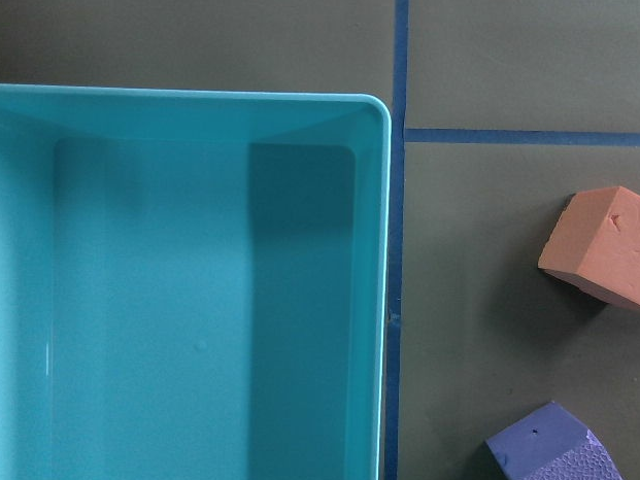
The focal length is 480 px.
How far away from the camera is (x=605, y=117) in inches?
13.75

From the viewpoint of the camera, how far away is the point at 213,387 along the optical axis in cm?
35.6

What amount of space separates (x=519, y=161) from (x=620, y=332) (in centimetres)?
15.0

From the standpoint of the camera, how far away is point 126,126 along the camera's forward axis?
0.316 m

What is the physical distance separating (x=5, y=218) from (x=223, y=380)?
18.2 centimetres

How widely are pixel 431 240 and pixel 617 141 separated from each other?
15.5 centimetres

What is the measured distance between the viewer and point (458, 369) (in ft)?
1.173

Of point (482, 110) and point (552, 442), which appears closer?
point (552, 442)

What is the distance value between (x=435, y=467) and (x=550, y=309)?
0.482ft

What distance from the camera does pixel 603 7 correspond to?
0.346 m

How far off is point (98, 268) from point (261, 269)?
11.9 centimetres

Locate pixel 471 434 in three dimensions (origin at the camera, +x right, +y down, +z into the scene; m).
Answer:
(0.114, 0.146, 0.360)

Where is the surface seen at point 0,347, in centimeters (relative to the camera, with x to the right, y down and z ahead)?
(-20.8, 7.0, 31.2)

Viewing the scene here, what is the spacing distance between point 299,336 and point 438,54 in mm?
230

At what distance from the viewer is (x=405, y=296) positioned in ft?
1.166

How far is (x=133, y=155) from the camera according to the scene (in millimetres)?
349

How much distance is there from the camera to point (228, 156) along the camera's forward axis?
34.9cm

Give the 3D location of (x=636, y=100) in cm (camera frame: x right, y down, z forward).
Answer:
(23.3, -10.3, 34.9)

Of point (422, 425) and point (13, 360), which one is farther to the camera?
point (422, 425)

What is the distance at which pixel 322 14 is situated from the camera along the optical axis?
1.135ft

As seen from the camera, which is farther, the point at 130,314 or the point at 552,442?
the point at 130,314
